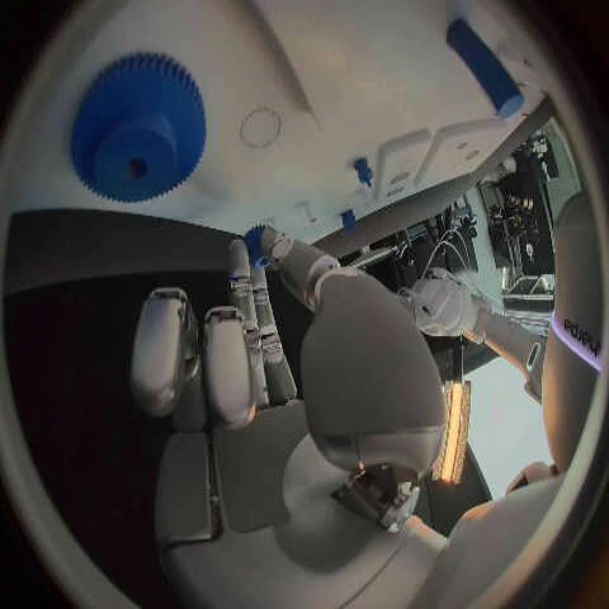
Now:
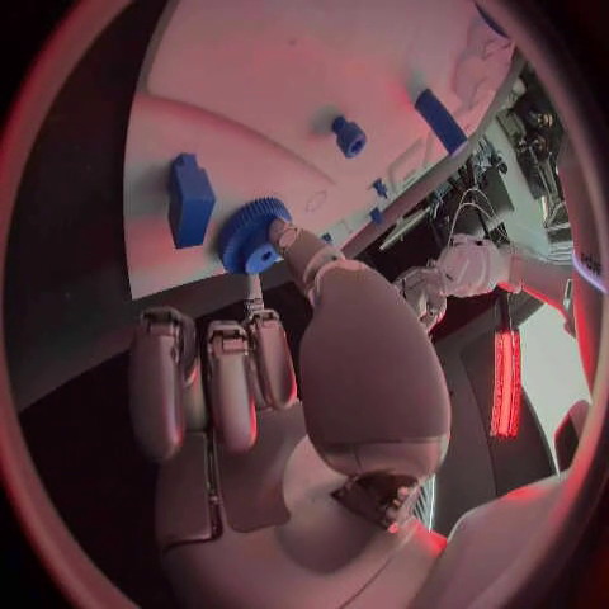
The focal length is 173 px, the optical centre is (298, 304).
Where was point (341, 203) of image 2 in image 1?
[308, 166]
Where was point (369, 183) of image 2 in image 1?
[352, 157]
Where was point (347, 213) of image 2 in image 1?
[313, 192]
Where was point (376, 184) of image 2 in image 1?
[359, 164]
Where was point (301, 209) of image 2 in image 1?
[239, 131]
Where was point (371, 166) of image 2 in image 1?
[361, 119]
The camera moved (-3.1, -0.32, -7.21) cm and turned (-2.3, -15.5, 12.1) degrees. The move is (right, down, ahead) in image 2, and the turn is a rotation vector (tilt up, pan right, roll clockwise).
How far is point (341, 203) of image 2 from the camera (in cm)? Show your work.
Match in image 1: (308, 166)
Lens distortion: too large to triangulate
Depth by eye ≈ 19.1 cm
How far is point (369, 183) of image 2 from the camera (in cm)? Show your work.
Match in image 1: (352, 157)
Lens distortion: too large to triangulate
Depth by eye ≈ 17.9 cm
